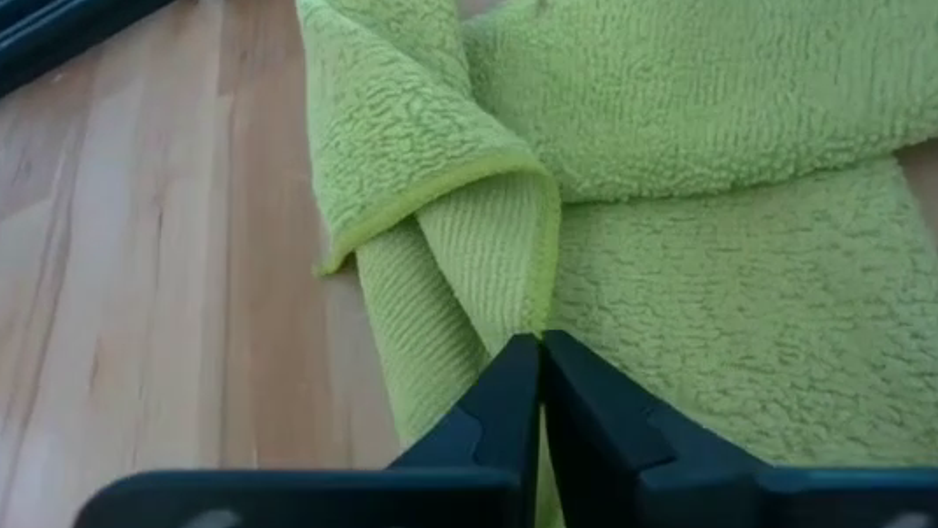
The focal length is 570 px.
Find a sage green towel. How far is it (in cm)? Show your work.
Pixel: (609, 174)
Edge pixels: (319, 200), (912, 200)
Span in the image = 912 - 319 = 593 px
Real span ≈ 13.0 cm
Distance from the camera = focal length * real span / span in the image = 570 * 13.0 / 593 = 12.5 cm
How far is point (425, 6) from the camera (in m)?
0.14
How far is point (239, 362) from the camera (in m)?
0.16
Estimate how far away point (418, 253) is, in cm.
13.3
